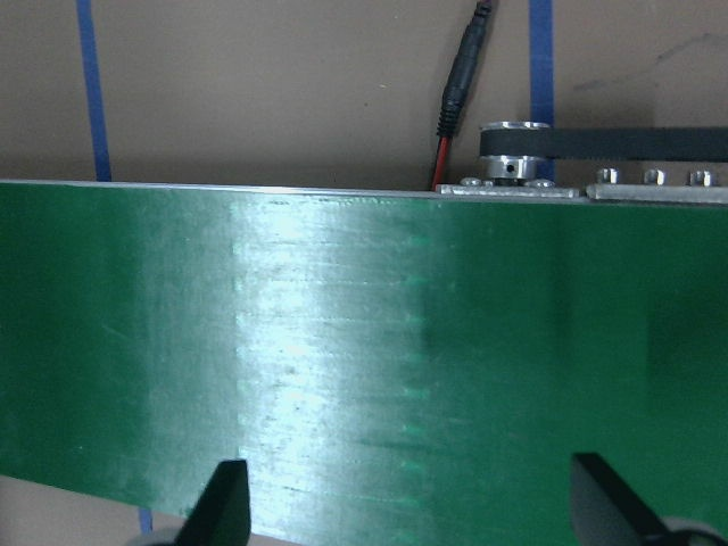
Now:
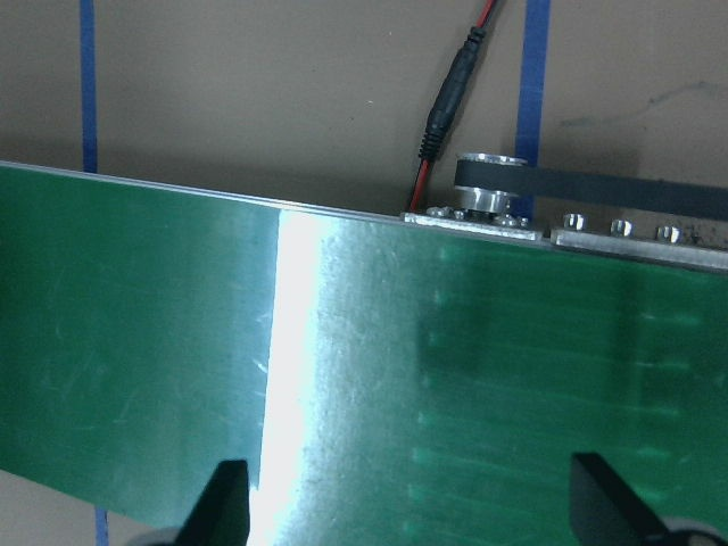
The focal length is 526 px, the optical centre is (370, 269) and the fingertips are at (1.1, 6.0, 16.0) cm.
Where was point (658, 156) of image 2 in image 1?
[672, 110]
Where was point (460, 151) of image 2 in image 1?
[480, 124]
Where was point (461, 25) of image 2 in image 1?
[466, 3]
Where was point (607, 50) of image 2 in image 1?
[612, 13]
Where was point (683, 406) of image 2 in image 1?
out of view
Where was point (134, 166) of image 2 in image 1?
[149, 174]
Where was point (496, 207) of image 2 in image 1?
[524, 173]
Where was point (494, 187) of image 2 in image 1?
[520, 152]
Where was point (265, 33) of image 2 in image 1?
[270, 29]
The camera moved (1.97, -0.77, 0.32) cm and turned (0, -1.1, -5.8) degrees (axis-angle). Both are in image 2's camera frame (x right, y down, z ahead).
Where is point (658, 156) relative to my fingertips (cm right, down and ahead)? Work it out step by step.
Match in image 1: (672, 110)
Lens distortion: small
Without the rotation = (672, 110) rotated by (0, 1.1, 5.8) degrees = (700, 140)
Shift in x = 700 - 658 = 42 px
Pixels from centre = 700 - 370 = 330 px
Depth = (focal length · move right - pixels from centre · move ahead) / shift = (526 · 1.97 - 330 · 0.32) / 42 = (1036.22 - 105.6) / 42 = 930.62 / 42 = 22.2 cm
Right of the camera = (x - centre x) · depth / focal length = (658 - 370) · 22.2 / 526 = 12.2 cm
Down from the camera = (y - centre y) · depth / focal length = (156 - 269) · 22.2 / 526 = -4.8 cm
Offset = (right, down, depth) - fingertips = (12.2, -4.8, 22.2) - (1.1, 6.0, 16.0) = (11.1, -10.8, 6.2) cm
Between the fingers? no
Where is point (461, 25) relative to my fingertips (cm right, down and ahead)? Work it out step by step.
Match in image 1: (466, 3)
Lens distortion: small
Without the rotation = (466, 3) rotated by (0, 1.1, 5.8) degrees = (503, 14)
Shift in x = 503 - 461 = 42 px
Pixels from centre = 503 - 370 = 133 px
Depth = (focal length · move right - pixels from centre · move ahead) / shift = (526 · 1.97 - 133 · 0.32) / 42 = (1036.22 - 42.56) / 42 = 993.66 / 42 = 23.7 cm
Right of the camera = (x - centre x) · depth / focal length = (461 - 370) · 23.7 / 526 = 4.1 cm
Down from the camera = (y - centre y) · depth / focal length = (25 - 269) · 23.7 / 526 = -11.0 cm
Offset = (right, down, depth) - fingertips = (4.1, -11.0, 23.7) - (1.1, 6.0, 16.0) = (3.0, -17.0, 7.7) cm
Between the fingers? no
